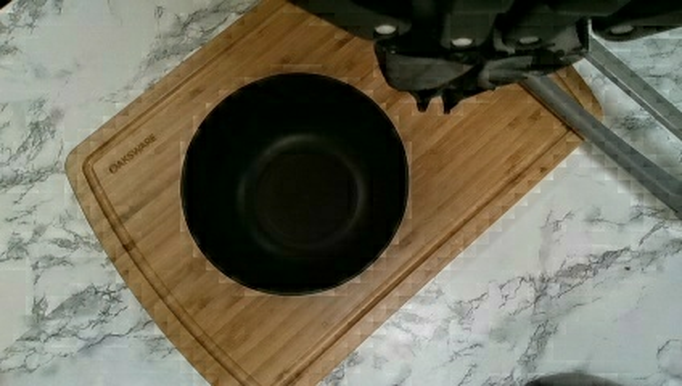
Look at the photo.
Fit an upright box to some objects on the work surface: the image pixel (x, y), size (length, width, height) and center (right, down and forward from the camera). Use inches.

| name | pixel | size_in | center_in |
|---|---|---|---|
| dark round object | [293, 184] | [6.5, 6.3, 3.2] | [-1.3, -0.1, 16.1] |

